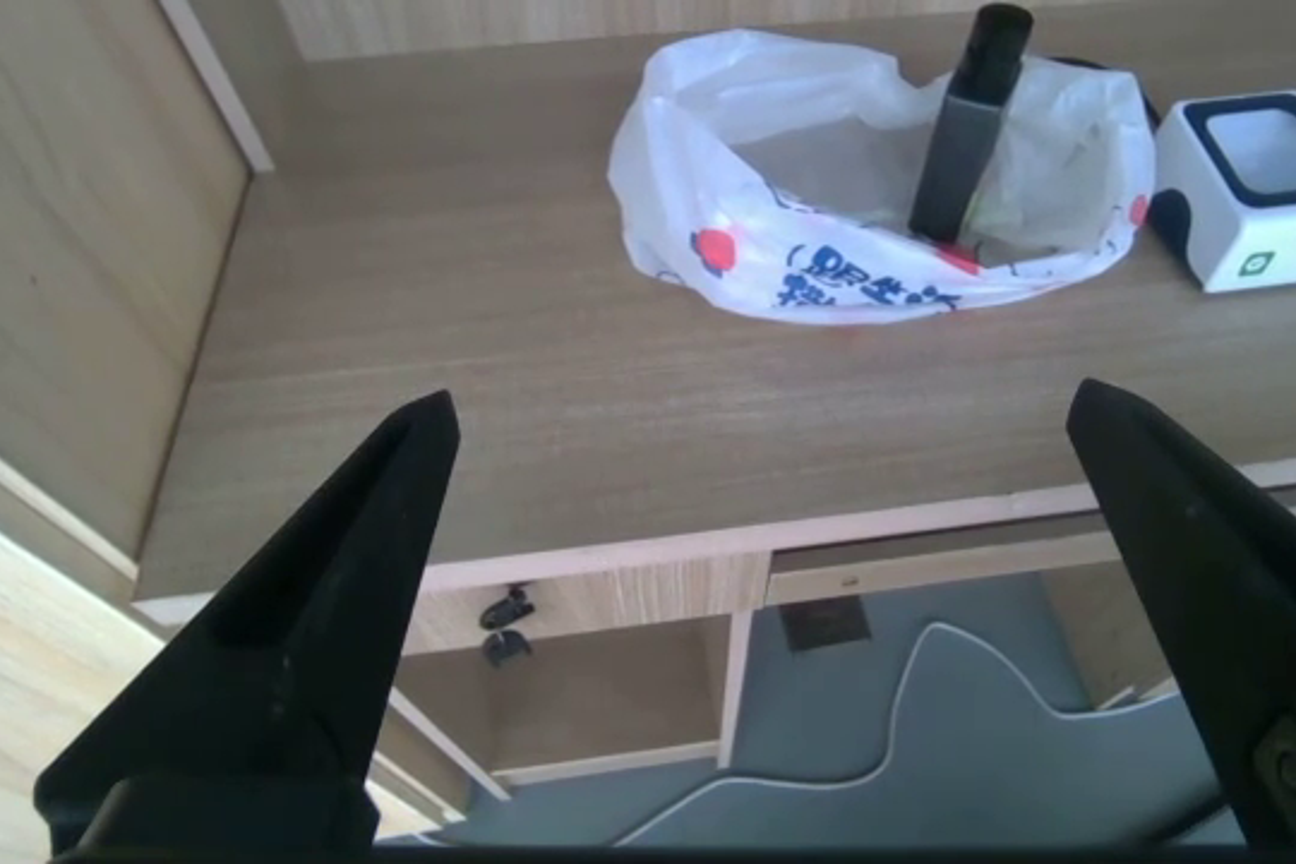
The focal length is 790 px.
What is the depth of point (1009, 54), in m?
0.418
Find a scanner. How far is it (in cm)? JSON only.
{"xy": [1275, 186], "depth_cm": 45.6}
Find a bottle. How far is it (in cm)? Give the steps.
Pixel: (970, 121)
Endpoints: (939, 112), (1000, 133)
Size in pixels = √((1000 − 939)² + (133 − 112)²) = 65 px
Actual size ≈ 3.6 cm
Distance = focal length × actual size / size in pixels = 790 × 3.6 / 65 = 43.8 cm
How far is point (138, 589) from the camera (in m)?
0.379
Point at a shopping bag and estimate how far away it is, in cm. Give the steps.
Pixel: (711, 217)
Endpoints: (611, 160), (1146, 213)
Size in pixels = √((1146 − 611)² + (213 − 160)²) = 538 px
Actual size ≈ 30.3 cm
Distance = focal length × actual size / size in pixels = 790 × 30.3 / 538 = 44.5 cm
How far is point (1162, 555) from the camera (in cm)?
10.4
